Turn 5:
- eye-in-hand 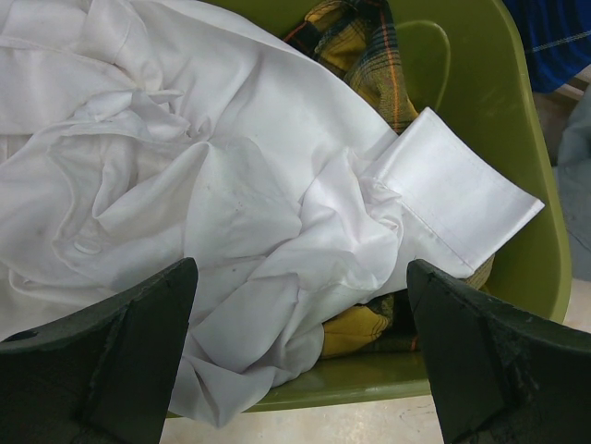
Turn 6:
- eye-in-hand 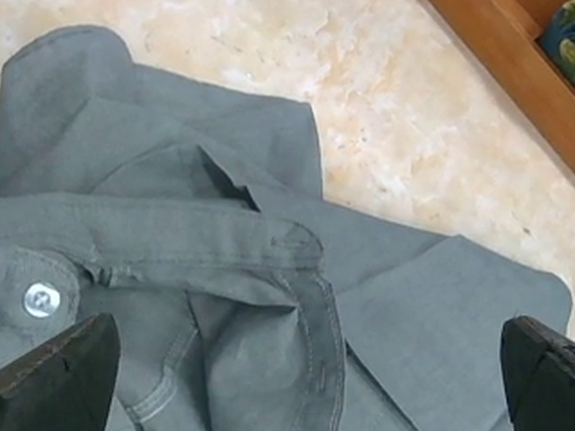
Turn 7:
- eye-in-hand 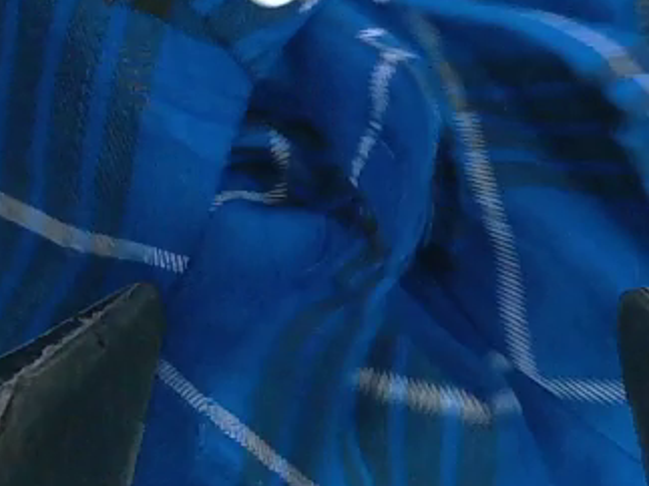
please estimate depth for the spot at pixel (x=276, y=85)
around 15.6 centimeters

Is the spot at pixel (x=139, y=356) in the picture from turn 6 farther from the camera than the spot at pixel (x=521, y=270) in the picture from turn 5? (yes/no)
yes

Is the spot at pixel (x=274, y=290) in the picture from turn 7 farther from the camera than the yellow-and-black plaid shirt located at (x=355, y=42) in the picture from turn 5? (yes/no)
no

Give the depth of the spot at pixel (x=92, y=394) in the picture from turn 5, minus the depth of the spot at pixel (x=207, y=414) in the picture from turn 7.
-7.2 centimeters

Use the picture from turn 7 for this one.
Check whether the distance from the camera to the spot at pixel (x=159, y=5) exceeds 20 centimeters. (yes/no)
no

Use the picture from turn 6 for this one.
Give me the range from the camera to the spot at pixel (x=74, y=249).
around 33.7 centimeters

